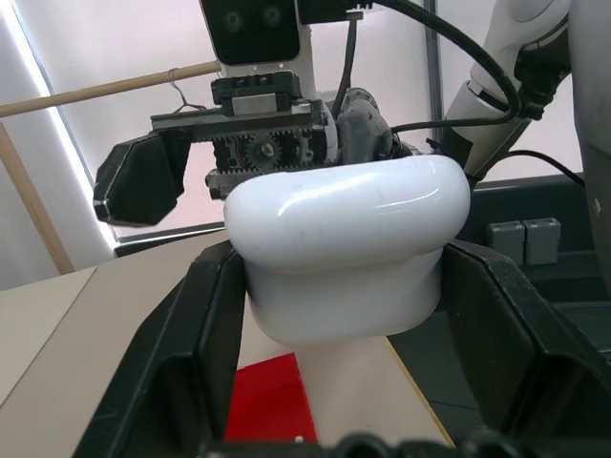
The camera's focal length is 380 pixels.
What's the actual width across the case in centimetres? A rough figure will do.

5 cm.

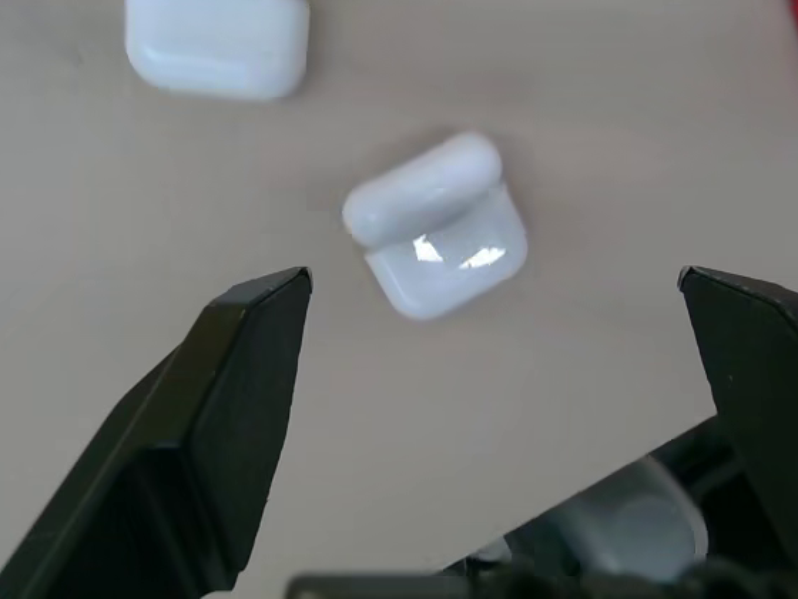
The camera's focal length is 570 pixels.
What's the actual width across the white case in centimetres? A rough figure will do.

5 cm.

